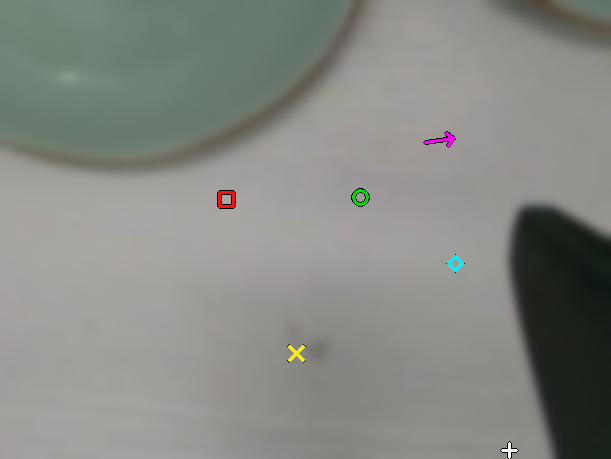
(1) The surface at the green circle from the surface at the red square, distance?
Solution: approx. 49 mm
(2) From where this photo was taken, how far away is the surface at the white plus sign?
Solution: approx. 339 mm
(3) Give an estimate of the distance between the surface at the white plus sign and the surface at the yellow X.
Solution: approx. 82 mm
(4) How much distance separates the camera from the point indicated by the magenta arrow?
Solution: approx. 335 mm
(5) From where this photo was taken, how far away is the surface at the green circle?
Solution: approx. 337 mm
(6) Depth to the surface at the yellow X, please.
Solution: approx. 340 mm
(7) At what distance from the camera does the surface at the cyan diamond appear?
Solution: approx. 337 mm
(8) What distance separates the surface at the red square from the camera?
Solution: approx. 339 mm
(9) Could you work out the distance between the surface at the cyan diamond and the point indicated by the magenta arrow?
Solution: approx. 45 mm
